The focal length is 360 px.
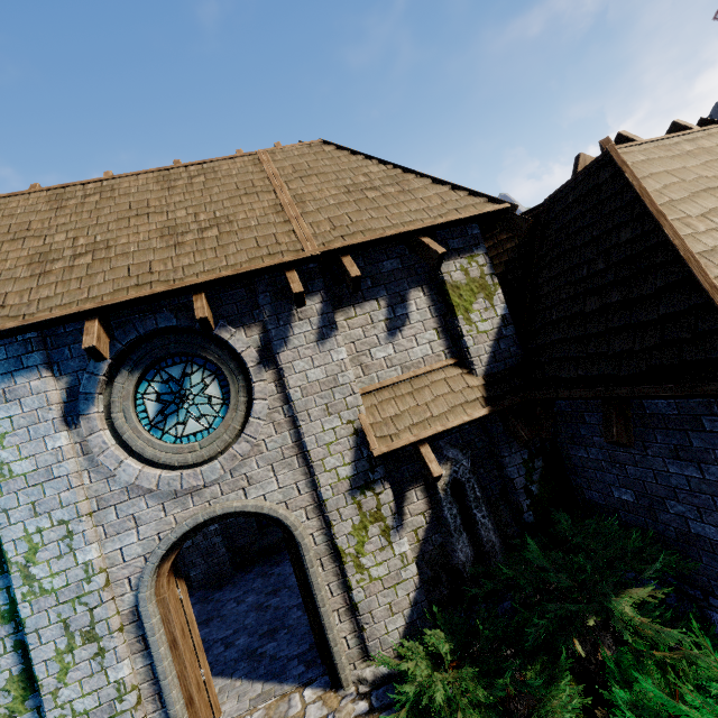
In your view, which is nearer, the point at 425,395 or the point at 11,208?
the point at 425,395

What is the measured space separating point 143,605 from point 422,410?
4497mm

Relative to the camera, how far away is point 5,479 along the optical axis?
14.7ft

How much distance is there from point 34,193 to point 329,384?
6474 millimetres

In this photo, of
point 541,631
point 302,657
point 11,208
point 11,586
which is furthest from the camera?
point 11,208

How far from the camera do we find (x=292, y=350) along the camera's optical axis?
17.5 feet

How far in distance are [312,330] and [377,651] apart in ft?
15.3

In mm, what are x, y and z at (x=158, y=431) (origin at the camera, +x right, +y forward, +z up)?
(-2900, 5199, -1048)

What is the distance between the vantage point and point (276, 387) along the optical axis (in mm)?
5336

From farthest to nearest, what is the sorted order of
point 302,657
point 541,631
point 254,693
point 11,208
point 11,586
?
1. point 11,208
2. point 302,657
3. point 254,693
4. point 11,586
5. point 541,631

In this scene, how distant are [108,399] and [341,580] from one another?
165 inches

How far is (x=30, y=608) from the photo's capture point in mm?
4379

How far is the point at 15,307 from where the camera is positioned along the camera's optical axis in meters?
4.63

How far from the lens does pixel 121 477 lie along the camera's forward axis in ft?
15.7

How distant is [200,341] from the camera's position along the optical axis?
209 inches

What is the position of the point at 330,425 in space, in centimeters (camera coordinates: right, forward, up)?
(-42, 530, -99)

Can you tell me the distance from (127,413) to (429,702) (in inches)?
206

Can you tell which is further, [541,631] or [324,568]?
[324,568]

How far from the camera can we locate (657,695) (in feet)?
10.4

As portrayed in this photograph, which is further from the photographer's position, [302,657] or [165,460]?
[302,657]

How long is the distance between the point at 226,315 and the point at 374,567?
13.9 feet

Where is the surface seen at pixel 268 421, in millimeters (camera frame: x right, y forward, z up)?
(-1322, 5254, -911)

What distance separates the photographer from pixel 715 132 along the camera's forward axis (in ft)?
18.7
